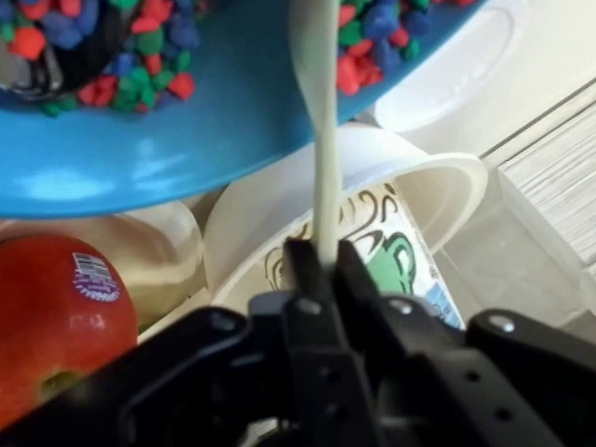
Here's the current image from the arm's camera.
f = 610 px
Question: Is the separation between the point at <437, 13> and the camera under 9 centimeters? (yes/no)
Answer: No

Question: Distance of the white spoon at <314, 49> from the lens? (Unit: cm) Tell me briefly.
Answer: 14.1 centimeters, roughly.

Question: The point at <580, 179>: less than 90 centimeters from camera? (yes/no)
Answer: Yes

Question: Is the gap between the camera and the point at <303, 177> smaller than 60 centimeters? (yes/no)
Answer: Yes

Question: The point at <296, 85> — depth? (Unit: cm) Tell me briefly.
Answer: 16.0 centimeters.

